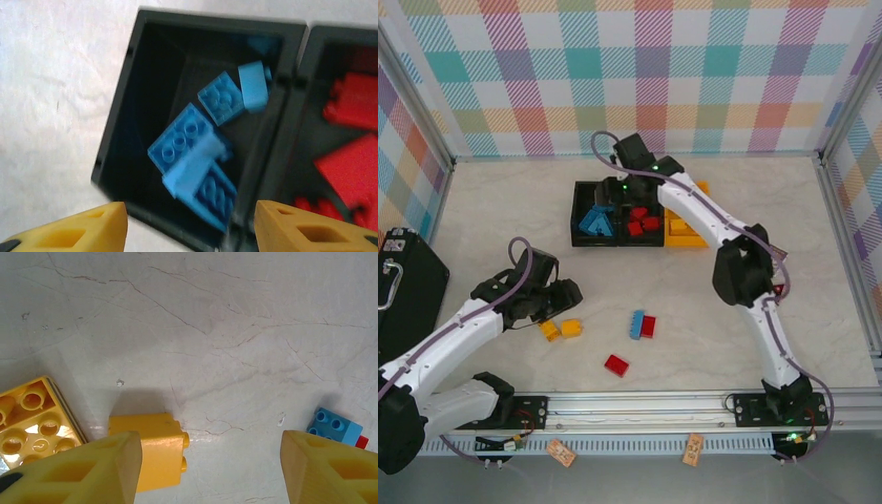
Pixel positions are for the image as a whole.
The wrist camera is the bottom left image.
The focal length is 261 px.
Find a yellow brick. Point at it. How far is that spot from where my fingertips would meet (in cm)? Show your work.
Where the fingertips would meet: at (210, 444), depth ≈ 9.3 cm
Yellow brick: at (151, 448), depth ≈ 13.9 cm
Ahead = object depth - fingertip depth = 13.9 - 9.3 = 4.6 cm
Right of the fingertips ≈ -3.1 cm
Down from the fingertips ≈ 2.0 cm
Straight-line distance = √(ahead² + right² + down²) = √(4.6² + (-3.1)² + 2.0²) = 5.9 cm
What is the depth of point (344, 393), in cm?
24.8
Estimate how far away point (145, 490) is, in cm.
14.2
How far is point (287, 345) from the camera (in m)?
0.208
